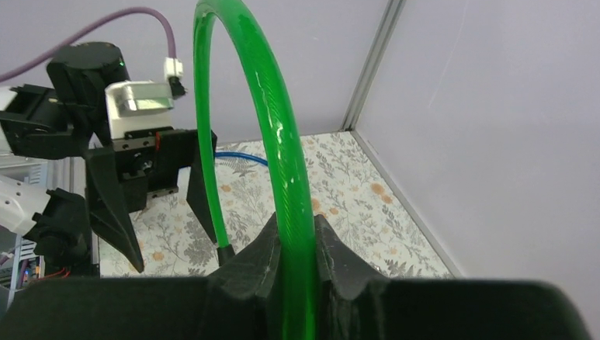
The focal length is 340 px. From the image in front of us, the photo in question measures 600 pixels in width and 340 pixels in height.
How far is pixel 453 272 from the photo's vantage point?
30.16 inches

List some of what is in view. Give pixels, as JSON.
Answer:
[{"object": "cable", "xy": [280, 143]}]

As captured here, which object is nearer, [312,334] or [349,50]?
[312,334]

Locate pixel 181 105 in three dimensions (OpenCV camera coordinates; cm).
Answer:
(-29.2, -15.9, 83.1)

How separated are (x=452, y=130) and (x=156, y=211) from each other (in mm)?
675

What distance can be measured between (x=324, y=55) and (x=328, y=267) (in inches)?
34.10

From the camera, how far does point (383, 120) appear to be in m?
0.96

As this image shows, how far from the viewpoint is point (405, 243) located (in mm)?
799

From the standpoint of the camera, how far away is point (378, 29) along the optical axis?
0.89 meters

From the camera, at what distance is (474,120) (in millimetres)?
701

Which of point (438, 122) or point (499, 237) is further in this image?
point (438, 122)

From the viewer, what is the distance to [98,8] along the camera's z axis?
61.7 centimetres

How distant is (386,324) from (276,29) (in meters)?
0.82

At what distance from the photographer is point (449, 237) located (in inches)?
31.44

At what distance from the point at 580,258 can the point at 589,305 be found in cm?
8.1

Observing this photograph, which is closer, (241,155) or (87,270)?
(87,270)

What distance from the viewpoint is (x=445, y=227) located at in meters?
0.81

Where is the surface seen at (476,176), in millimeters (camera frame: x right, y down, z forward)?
(379, 14, 712)
